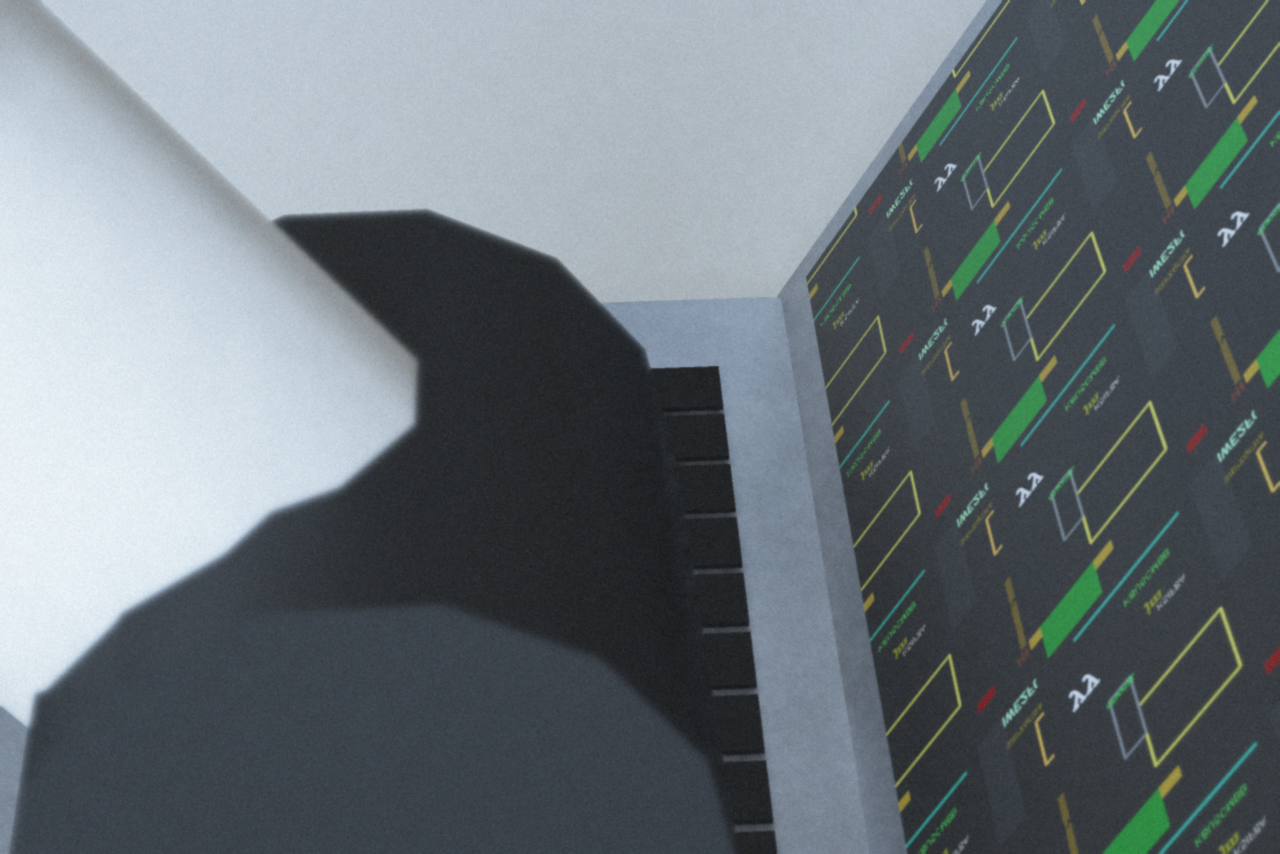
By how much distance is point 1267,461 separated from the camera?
45.6cm

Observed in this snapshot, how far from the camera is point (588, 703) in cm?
23.6

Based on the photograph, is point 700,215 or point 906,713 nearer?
point 906,713

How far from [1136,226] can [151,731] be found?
325 mm

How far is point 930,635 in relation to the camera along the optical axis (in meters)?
0.532

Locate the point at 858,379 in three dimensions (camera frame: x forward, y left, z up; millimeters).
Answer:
(614, -43, 9)

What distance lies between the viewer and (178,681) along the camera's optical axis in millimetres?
233

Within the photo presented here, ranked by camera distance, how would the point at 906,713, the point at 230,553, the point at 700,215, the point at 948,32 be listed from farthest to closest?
1. the point at 948,32
2. the point at 700,215
3. the point at 906,713
4. the point at 230,553

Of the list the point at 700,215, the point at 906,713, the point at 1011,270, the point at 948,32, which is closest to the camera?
the point at 906,713

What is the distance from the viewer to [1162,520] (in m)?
0.477

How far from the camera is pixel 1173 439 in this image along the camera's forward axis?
485mm

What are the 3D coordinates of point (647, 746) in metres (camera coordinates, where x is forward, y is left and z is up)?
(0.239, -0.001, -0.024)

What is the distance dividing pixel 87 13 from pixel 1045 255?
0.365 metres

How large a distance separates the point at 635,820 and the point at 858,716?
306 millimetres

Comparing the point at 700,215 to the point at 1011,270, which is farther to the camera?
the point at 700,215

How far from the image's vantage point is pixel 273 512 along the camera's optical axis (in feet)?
0.792

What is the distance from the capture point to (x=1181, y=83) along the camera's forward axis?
540mm

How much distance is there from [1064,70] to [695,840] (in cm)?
36.7

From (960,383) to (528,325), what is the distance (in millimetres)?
302

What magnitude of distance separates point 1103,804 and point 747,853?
0.081 m

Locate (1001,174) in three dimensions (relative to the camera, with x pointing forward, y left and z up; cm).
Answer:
(59.4, -6.9, 4.8)

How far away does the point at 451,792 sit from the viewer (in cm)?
24.0

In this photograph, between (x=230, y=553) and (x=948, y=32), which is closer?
(x=230, y=553)
